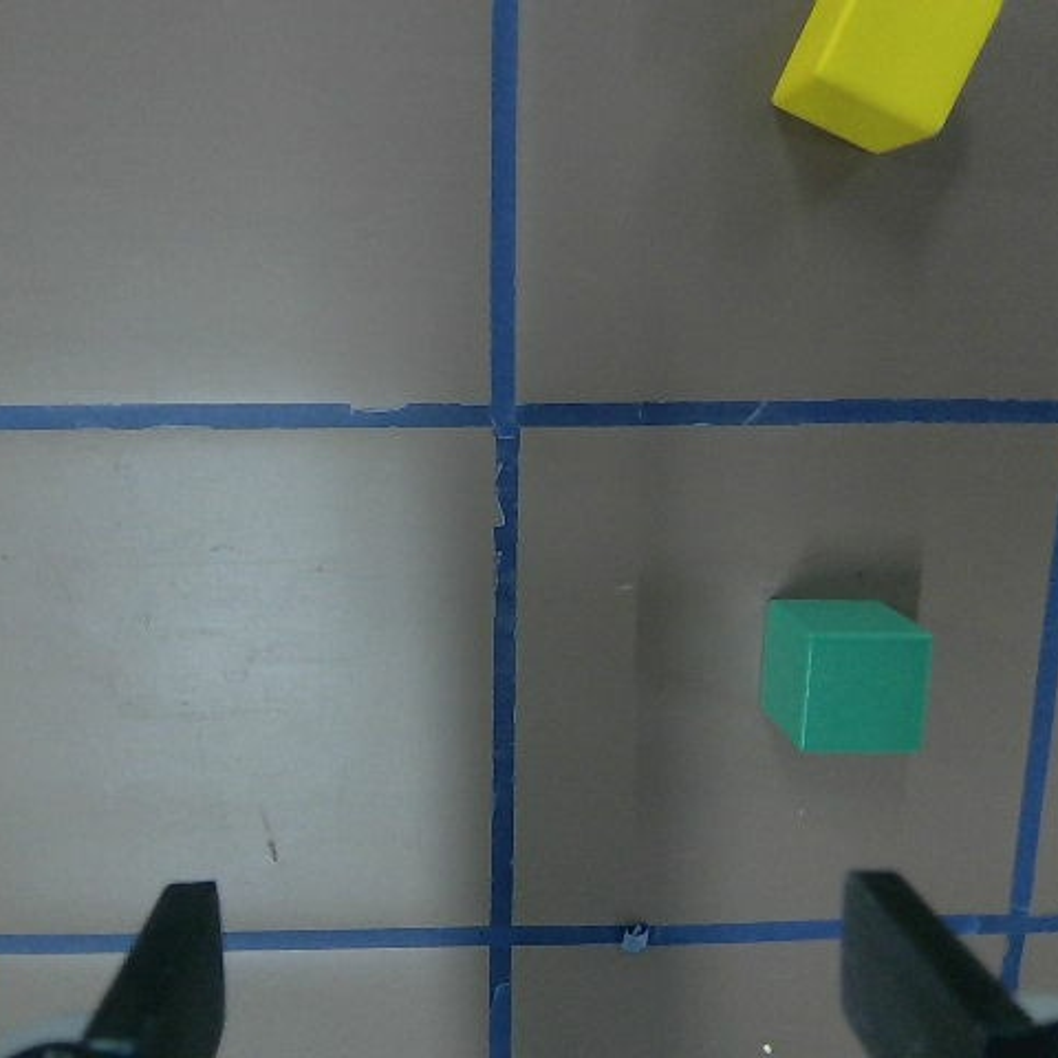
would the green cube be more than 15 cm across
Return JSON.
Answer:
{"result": false}
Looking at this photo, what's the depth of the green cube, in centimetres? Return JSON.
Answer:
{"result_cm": 39.3}
